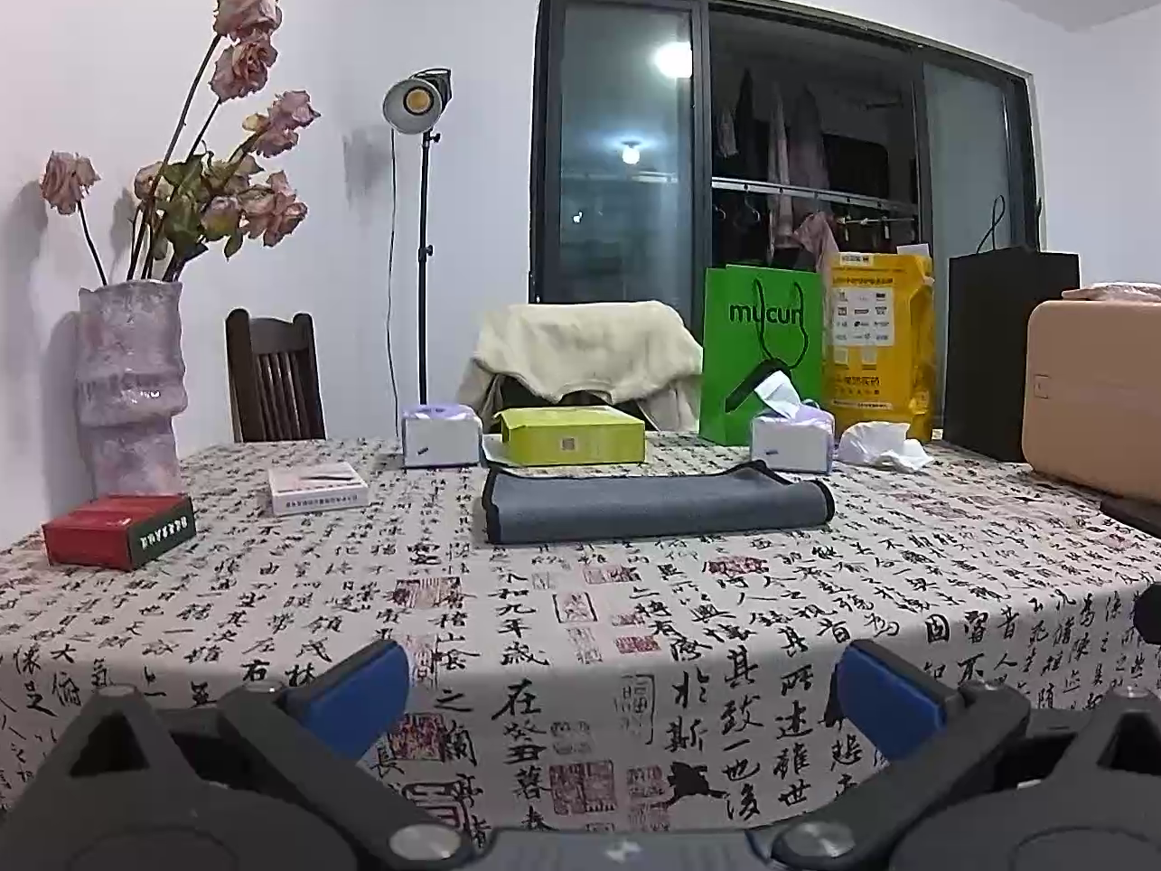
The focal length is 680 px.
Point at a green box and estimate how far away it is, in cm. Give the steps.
Pixel: (762, 315)
Opposite edges: (704, 354), (820, 358)
Apparent size = √((820 - 704)² + (358 - 354)²) = 116 px
Actual size ≈ 18.2 cm
Distance from the camera = focal length · actual size / apparent size = 680 · 18.2 / 116 = 106.7 cm
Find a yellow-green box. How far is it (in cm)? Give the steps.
Pixel: (536, 434)
Opposite edges: (502, 437), (644, 433)
Apparent size = √((644 - 502)² + (437 - 433)²) = 142 px
Actual size ≈ 17.7 cm
Distance from the camera = focal length · actual size / apparent size = 680 · 17.7 / 142 = 84.8 cm
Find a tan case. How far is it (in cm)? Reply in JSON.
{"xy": [1137, 393], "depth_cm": 59.8}
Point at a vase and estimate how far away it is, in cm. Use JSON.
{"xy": [129, 327], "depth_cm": 54.4}
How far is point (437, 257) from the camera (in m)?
2.187
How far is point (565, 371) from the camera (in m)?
1.799
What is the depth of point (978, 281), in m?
0.950
